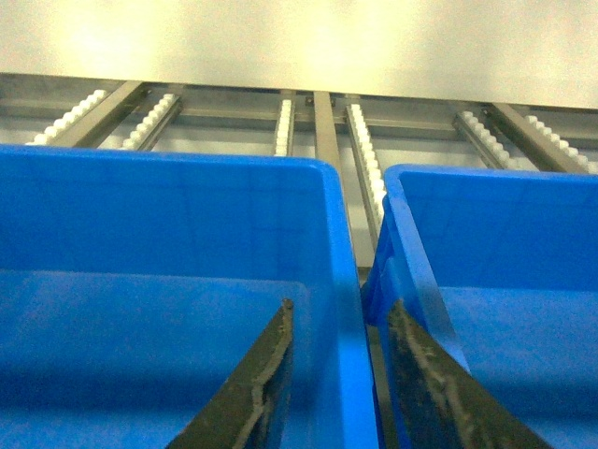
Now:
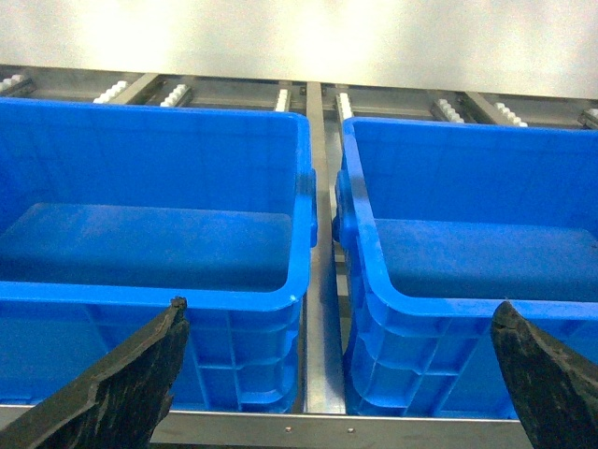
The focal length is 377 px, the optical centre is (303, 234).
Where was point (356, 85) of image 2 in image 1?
[370, 95]
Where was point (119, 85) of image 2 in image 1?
[95, 95]
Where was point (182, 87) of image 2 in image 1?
[170, 97]
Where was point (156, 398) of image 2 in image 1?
on the gripper
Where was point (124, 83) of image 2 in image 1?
[102, 93]
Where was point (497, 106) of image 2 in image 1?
[529, 119]
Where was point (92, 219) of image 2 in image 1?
[42, 294]
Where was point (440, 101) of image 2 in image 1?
[465, 114]
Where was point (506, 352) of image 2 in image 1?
on the gripper
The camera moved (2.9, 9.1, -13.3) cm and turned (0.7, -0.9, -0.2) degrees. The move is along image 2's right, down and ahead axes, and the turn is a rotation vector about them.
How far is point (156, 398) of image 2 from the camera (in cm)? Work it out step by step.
Same point in image 1: it moves with the camera, so can't triangulate
Depth ~ 8.5 cm
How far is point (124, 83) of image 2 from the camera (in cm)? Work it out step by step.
Same point in image 1: (102, 93)
Lens distortion: small
With the camera's turn undone = (102, 93) rotated by (-0.7, 0.9, 0.2) degrees = (111, 99)
Parallax in y = 99 - 83 = 16 px
Pixels from centre = 99 - 234 = -135 px
Depth = (focal length * move down - pixels from centre * move ahead) / parallax = (377 * 9.1 - (-135) * (-13.3)) / 16 = (3430.7 - 1795.5) / 16 = 1635.2 / 16 = 102.2 cm
